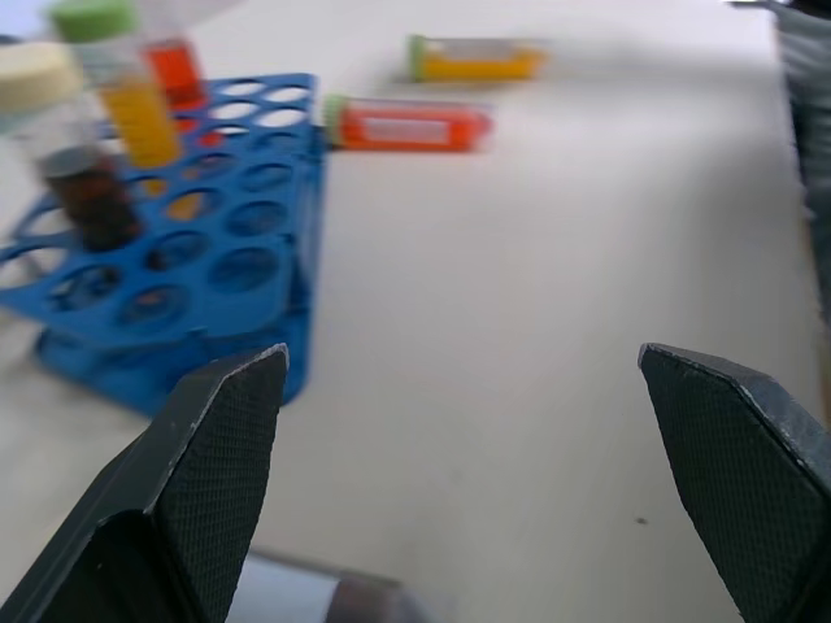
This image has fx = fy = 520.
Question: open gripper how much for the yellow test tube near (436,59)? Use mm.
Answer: 35

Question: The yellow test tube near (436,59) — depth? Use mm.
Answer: 432

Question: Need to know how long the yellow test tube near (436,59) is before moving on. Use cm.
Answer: 11.7

